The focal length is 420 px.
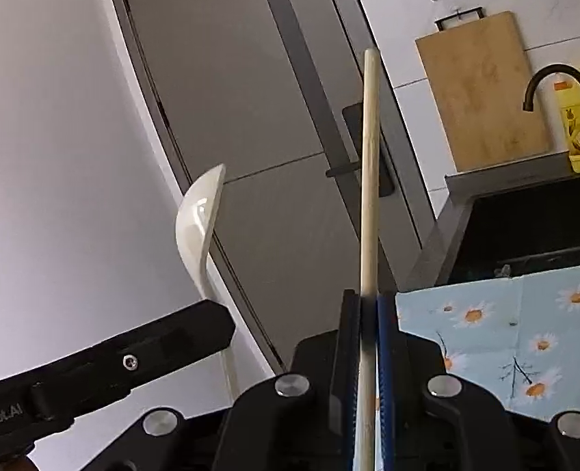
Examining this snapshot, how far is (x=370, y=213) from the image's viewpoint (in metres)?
0.12

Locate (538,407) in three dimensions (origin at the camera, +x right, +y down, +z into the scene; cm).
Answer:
(25.1, 18.9, 35.9)

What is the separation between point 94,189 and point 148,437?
4.907ft

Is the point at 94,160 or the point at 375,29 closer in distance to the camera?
the point at 375,29

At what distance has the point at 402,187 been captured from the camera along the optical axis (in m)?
1.17

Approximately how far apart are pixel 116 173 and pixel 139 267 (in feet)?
1.16

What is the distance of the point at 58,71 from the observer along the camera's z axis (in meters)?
1.28

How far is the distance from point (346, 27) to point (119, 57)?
971 millimetres

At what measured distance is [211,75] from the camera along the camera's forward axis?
52.44 inches

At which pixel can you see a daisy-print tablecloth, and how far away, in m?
[574, 351], 0.397 m

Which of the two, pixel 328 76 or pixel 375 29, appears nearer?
pixel 375 29

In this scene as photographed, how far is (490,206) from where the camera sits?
94.1 centimetres

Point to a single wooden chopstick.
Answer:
(370, 173)

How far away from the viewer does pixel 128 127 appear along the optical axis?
151.4 centimetres

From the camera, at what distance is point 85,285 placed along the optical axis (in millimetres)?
1322

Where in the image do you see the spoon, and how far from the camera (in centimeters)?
(198,220), 14.9 centimeters

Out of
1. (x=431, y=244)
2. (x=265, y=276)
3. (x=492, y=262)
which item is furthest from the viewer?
(x=265, y=276)

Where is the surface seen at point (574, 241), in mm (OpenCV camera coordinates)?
(691, 27, 859)

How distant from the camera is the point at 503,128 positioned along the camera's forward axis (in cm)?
91.1

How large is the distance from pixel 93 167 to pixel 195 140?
398 millimetres
